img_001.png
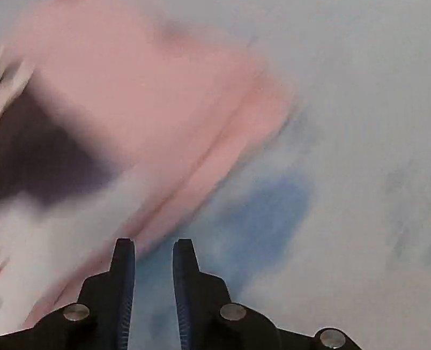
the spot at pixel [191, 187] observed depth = 18.9 cm
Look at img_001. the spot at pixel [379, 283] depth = 16.7 cm
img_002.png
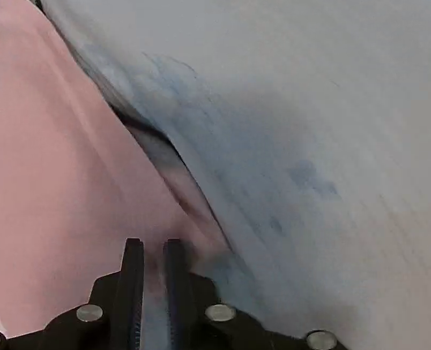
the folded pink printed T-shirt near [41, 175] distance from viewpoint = 15.4 cm
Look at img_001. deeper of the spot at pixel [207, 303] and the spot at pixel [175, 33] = the spot at pixel [175, 33]
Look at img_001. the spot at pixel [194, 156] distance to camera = 19.4 cm
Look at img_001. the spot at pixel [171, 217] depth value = 18.5 cm
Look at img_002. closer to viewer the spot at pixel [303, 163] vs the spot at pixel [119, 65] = the spot at pixel [303, 163]
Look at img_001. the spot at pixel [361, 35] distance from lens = 24.0 cm
